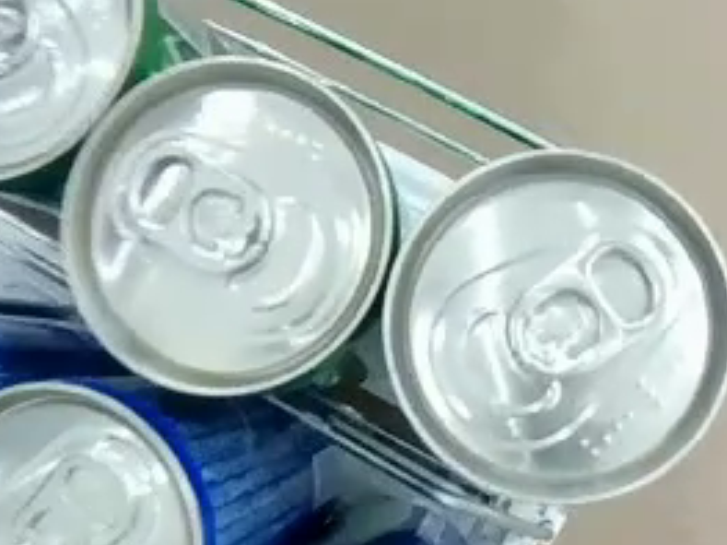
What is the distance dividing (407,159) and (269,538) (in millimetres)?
137

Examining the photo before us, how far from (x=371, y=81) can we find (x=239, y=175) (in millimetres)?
150

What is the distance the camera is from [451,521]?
0.884 ft

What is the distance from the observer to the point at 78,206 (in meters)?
0.154

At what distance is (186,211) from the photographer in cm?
15.2

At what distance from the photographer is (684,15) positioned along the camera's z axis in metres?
0.285

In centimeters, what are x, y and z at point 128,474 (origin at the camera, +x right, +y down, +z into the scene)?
(-3.7, 3.1, 15.2)

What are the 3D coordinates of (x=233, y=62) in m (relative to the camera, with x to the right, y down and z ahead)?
(-0.020, -0.033, 0.152)

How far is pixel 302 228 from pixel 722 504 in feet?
0.598

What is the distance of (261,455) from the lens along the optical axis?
19.1cm

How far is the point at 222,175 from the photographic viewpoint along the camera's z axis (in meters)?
0.151

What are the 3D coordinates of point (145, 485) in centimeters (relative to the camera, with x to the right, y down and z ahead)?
(-3.5, 3.3, 15.3)

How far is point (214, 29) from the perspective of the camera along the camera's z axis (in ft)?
0.997

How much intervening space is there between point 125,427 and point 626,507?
0.173 metres

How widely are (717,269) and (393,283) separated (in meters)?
0.048

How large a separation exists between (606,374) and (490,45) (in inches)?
6.72

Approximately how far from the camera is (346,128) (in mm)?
152

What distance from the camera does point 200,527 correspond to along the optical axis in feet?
0.495
